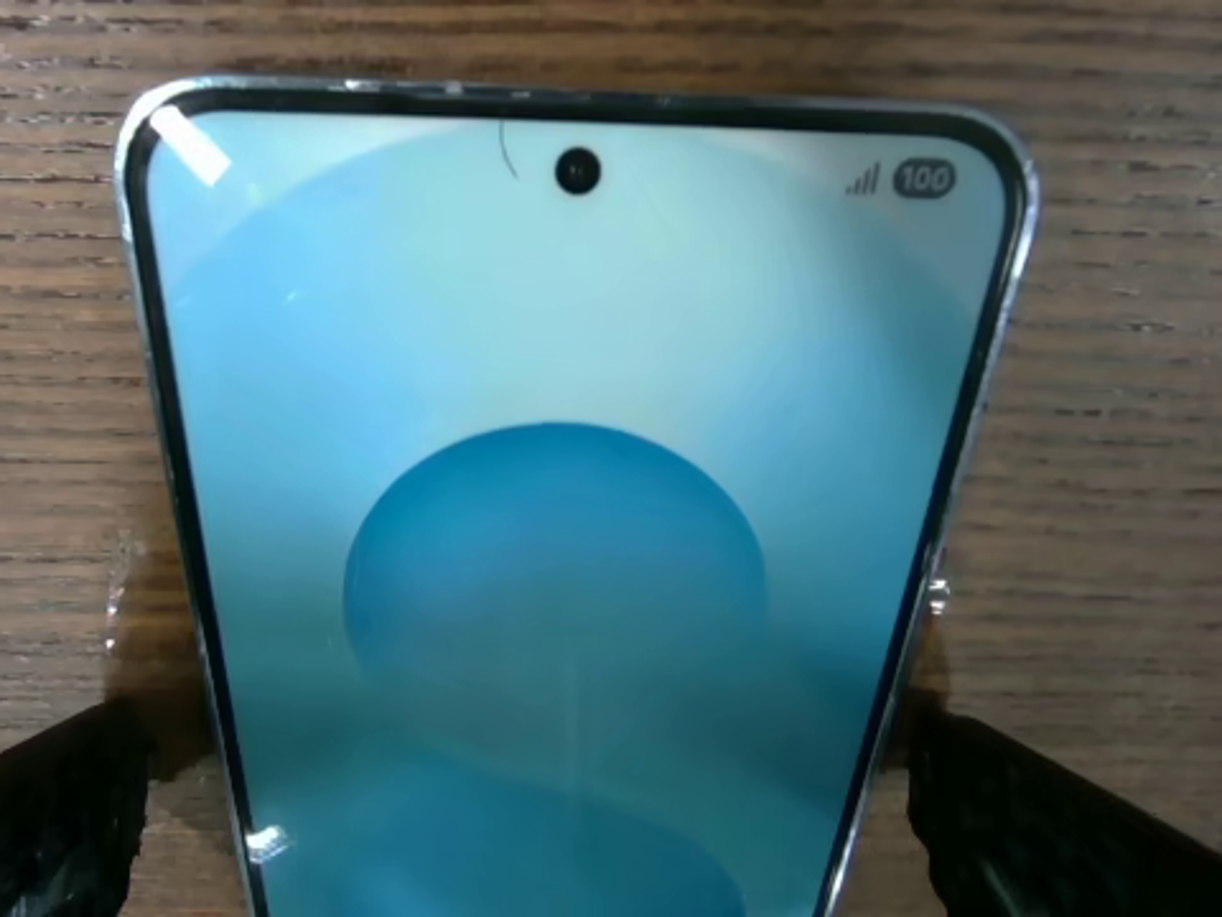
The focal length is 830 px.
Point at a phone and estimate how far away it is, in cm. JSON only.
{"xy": [574, 332], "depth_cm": 6.9}
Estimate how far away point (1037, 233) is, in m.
0.074
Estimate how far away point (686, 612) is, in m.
0.081
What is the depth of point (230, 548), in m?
0.078
